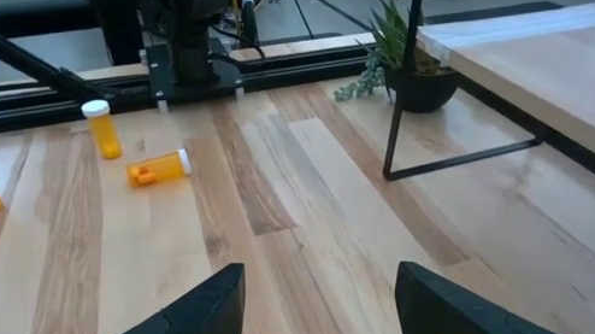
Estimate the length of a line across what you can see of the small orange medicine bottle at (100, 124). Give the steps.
Physical span ≈ 6.6 cm
Edges: (92, 100), (112, 158)
Apparent span = √((112 − 92)² + (158 − 100)²) = 61 px
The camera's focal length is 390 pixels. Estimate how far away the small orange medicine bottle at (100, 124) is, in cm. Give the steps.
Depth = focal length × physical span ÷ apparent span = 390 × 6.6 ÷ 61 = 42.2 cm
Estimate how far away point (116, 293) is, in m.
0.30
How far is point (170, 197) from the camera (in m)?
0.39
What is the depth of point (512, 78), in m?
0.24
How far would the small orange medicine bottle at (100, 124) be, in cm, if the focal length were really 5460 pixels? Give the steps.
Depth = focal length × physical span ÷ apparent span = 5460 × 6.6 ÷ 61 = 590.8 cm
